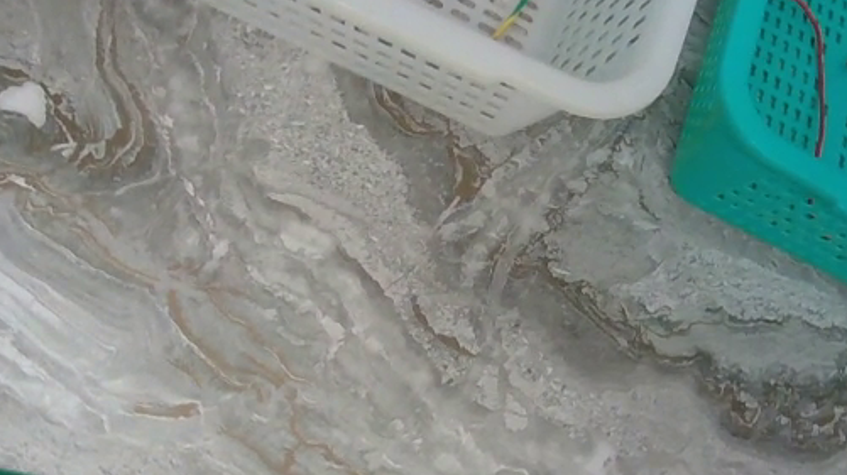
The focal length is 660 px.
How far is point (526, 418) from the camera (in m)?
0.307
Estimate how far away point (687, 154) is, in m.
0.323
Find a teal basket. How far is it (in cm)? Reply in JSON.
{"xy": [744, 178], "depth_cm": 29.4}
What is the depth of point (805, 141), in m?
0.401
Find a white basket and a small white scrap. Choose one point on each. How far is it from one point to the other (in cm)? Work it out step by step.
White basket: pixel (440, 41), depth ≈ 22.6 cm
Small white scrap: pixel (19, 102), depth ≈ 28.2 cm
Offset in the image plane ≈ 18.5 cm
Depth offset = 28.2 − 22.6 = 5.6 cm
Total distance = √(offset in the image plane² + depth offset²) = √(18.5² + 5.6²) = 19.3 cm
